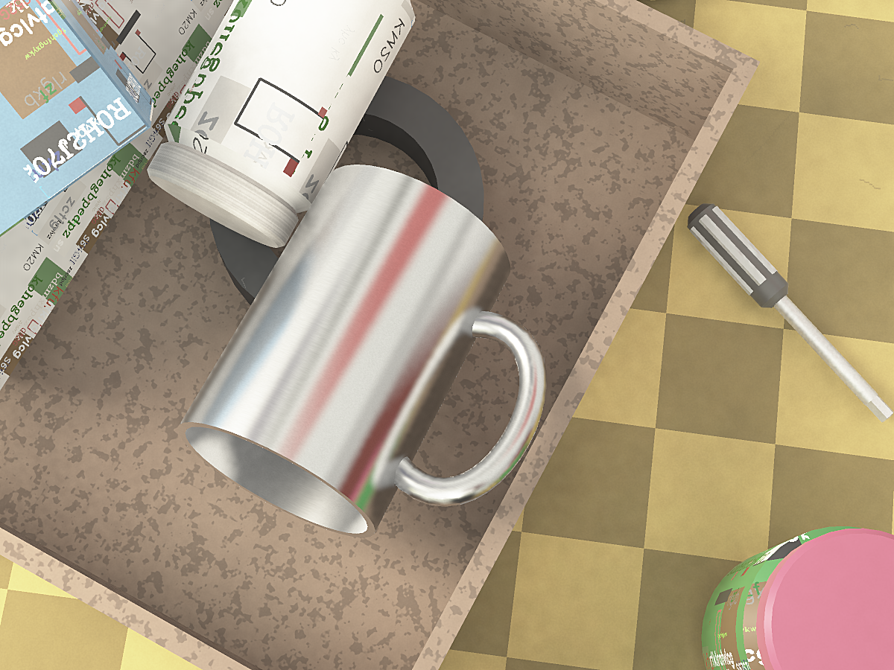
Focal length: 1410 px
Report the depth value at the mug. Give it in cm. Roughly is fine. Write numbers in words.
forty-seven centimetres

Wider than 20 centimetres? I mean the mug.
no

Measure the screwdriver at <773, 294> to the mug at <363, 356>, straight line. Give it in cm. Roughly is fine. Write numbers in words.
twenty centimetres

